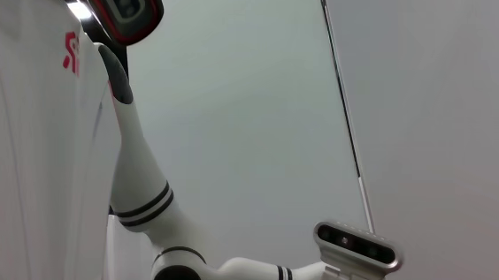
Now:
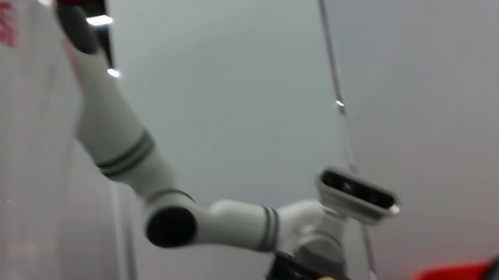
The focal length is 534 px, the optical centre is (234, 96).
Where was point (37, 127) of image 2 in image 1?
[88, 157]
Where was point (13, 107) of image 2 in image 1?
[73, 132]
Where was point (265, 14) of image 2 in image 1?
[283, 78]
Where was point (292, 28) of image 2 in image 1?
[309, 91]
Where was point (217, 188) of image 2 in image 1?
[235, 251]
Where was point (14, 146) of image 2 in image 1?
[72, 170]
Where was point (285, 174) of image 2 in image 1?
[305, 236]
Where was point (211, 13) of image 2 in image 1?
[230, 77]
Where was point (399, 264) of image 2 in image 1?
out of view
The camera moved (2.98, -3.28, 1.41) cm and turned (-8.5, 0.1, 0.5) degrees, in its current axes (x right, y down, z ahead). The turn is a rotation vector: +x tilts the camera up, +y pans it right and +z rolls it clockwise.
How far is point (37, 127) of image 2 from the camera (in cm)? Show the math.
In image 1: (88, 157)
Lens distortion: small
Corrected for the turn = (88, 157) rotated by (8.5, -0.1, -0.5) degrees = (88, 79)
Parallax in x = 88 - 37 = 51 px
Pixels from centre = 88 - 234 = -146 px
Depth = (focal length * move right - pixels from centre * move ahead) / parallax = (534 * 2.98 - (-146) * 1.41) / 51 = (1591.32 - (-205.86)) / 51 = 1797.18 / 51 = 35.2 cm
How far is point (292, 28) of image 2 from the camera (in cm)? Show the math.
In image 1: (309, 91)
Lens distortion: small
Corrected for the turn = (309, 91) rotated by (8.5, -0.1, -0.5) degrees = (309, 10)
Parallax in y = 10 - 28 = -18 px
Pixels from centre = 10 - 96 = -86 px
Depth = (focal length * move down - pixels from centre * move ahead) / parallax = (534 * (-3.28) - (-86) * 1.41) / (-18) = (-1751.52 - (-121.26)) / (-18) = -1630.26 / (-18) = 90.6 cm
